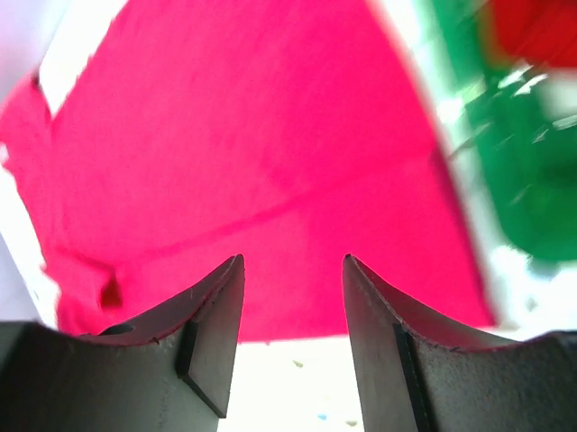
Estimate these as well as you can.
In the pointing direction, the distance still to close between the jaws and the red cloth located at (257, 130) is 15 cm.
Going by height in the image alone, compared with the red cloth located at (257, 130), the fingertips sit lower.
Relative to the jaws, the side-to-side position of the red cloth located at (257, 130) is 3 cm to the left.
